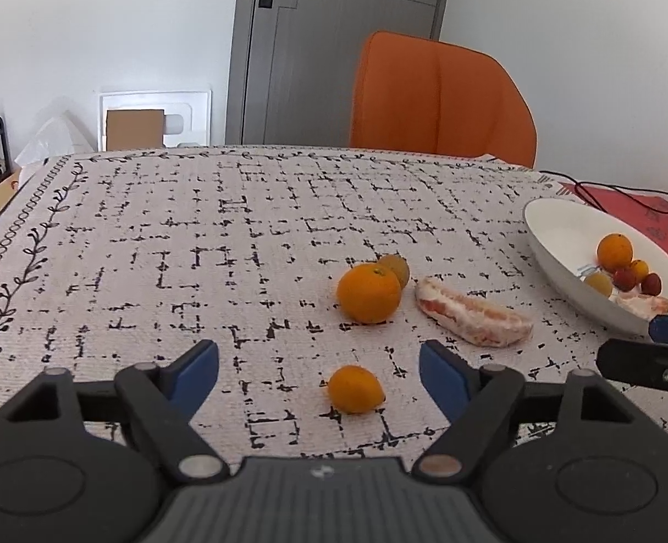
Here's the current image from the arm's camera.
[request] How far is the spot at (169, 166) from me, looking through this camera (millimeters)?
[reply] 395 mm
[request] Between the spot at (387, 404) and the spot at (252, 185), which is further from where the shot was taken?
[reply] The spot at (252, 185)
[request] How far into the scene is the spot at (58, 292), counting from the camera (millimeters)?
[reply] 223 mm
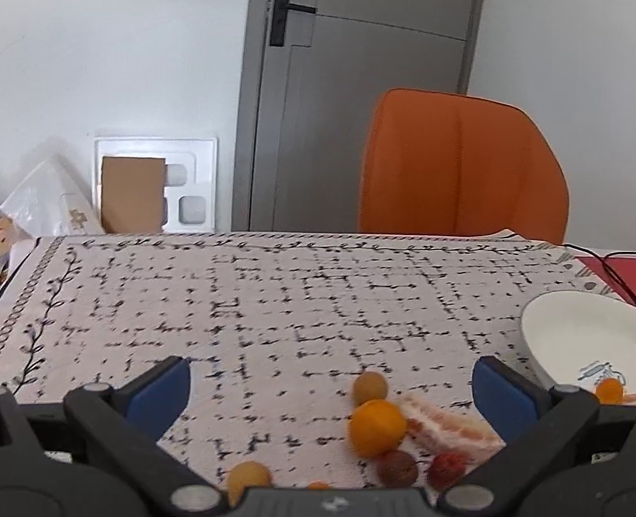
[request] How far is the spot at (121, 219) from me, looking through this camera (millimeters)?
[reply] 1653 mm
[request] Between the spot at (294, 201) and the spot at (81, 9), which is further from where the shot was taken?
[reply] The spot at (294, 201)
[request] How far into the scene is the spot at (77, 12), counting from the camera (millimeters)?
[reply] 1337 mm
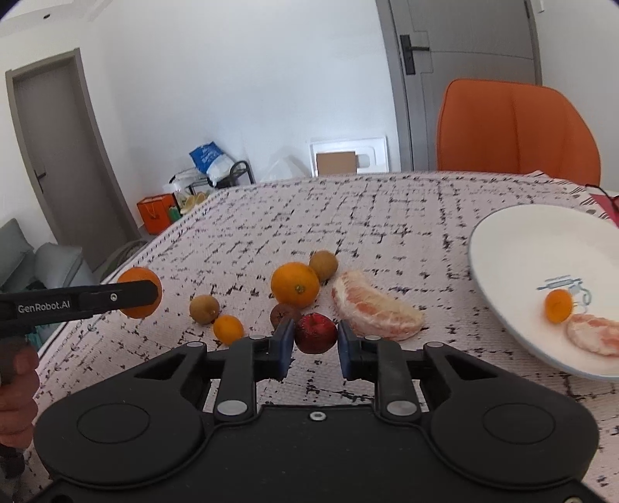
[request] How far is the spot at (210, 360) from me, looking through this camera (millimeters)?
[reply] 86 mm
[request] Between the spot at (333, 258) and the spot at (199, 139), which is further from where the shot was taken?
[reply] The spot at (199, 139)
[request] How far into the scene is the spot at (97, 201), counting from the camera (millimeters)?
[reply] 2058 mm
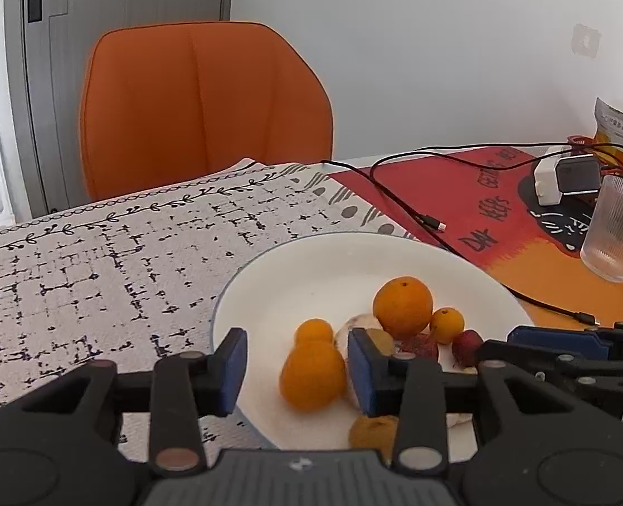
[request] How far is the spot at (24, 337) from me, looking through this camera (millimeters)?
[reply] 232 mm
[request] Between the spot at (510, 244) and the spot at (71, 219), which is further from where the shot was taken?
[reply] The spot at (510, 244)
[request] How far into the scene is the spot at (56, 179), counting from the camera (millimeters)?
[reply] 1374 mm
